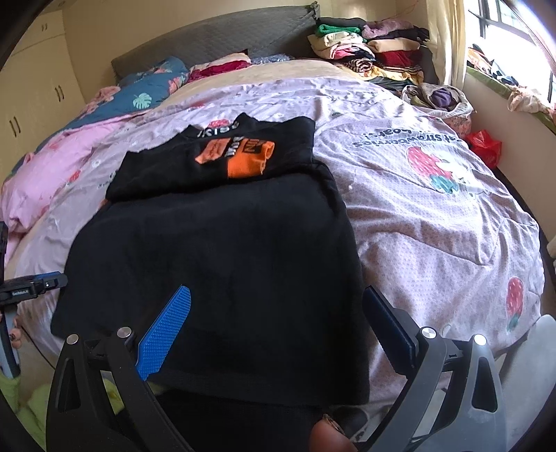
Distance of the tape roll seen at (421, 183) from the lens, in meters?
Not in the image
What is the direct line distance between point (363, 286) and point (221, 243), in meters?
0.145 m
